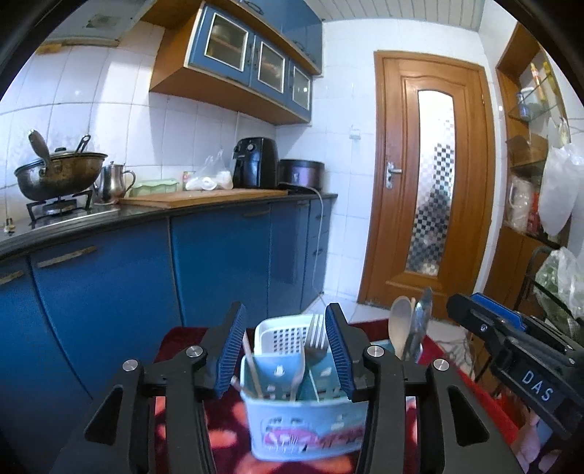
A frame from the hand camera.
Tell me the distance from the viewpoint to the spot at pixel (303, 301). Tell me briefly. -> Approximately 145.6 cm.
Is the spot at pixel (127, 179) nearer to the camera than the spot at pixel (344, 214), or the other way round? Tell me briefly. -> The nearer one is the spot at pixel (127, 179).
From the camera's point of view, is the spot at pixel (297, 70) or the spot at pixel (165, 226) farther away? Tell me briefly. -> That would be the spot at pixel (297, 70).
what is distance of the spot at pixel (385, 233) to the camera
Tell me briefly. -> It's about 144.5 cm away.
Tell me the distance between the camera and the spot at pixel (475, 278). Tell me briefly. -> Depth: 115.2 cm.
